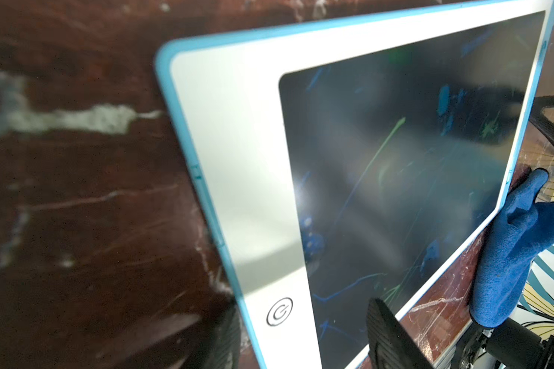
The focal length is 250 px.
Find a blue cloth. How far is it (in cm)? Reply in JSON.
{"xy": [527, 225], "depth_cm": 29.0}
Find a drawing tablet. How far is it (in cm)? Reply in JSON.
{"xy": [350, 125], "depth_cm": 10.0}
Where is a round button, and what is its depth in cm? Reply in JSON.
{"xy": [278, 313], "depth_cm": 10.8}
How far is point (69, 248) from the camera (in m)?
0.060
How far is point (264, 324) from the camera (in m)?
0.105
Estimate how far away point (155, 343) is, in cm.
8.1
